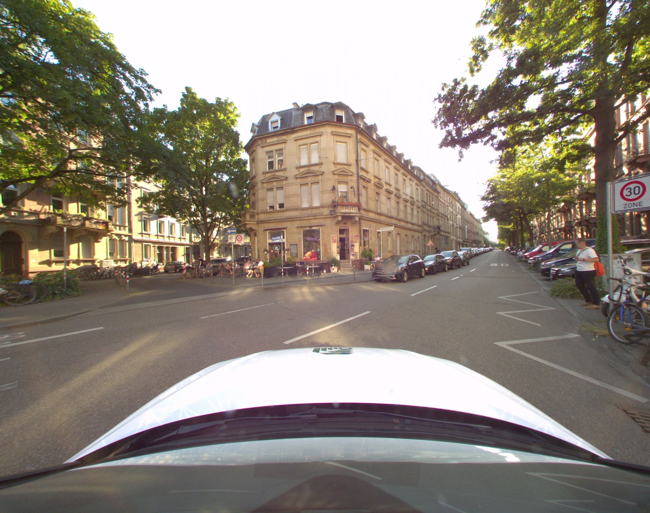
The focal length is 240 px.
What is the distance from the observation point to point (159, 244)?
32702mm

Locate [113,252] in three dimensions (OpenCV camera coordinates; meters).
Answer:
(-23.08, -0.25, 26.03)

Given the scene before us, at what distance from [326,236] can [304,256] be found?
103 inches

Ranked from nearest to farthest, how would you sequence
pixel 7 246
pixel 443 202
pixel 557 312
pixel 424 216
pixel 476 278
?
pixel 557 312 → pixel 476 278 → pixel 7 246 → pixel 424 216 → pixel 443 202

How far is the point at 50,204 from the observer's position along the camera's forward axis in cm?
2009

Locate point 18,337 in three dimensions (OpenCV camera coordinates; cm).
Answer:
(-698, 182, 545)

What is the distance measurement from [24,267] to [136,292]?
14.8m

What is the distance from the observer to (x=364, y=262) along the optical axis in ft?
69.6

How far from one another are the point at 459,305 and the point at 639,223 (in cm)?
2867

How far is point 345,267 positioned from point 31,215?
24661 mm

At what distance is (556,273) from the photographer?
9949 millimetres

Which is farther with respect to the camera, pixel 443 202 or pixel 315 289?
pixel 443 202

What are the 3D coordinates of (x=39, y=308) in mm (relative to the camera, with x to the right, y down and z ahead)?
(-9969, 1801, 8350)

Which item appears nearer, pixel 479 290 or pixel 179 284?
pixel 479 290

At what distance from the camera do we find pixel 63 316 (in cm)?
726

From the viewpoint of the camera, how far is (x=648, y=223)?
66.4 ft

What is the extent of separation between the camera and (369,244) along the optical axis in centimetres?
2310

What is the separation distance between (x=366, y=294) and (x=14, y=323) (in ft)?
33.9

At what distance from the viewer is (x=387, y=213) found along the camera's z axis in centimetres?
2658

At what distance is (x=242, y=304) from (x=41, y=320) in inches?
208

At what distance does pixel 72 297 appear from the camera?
1033 cm

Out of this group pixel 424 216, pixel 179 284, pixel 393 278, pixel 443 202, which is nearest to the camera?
pixel 393 278
